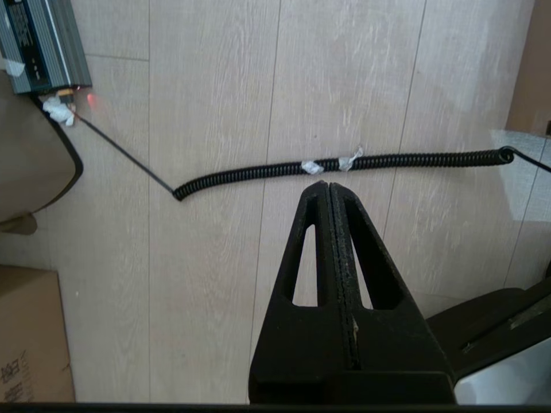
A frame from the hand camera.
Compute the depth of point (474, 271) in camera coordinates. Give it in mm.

About 590 mm from the camera.

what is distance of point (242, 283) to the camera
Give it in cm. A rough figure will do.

The depth is 68 cm.

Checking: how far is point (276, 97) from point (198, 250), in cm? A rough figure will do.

Looks like 30 cm.

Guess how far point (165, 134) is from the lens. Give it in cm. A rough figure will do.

It's 63 cm away.

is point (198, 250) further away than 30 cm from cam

yes

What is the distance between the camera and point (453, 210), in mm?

Approximately 574 mm.

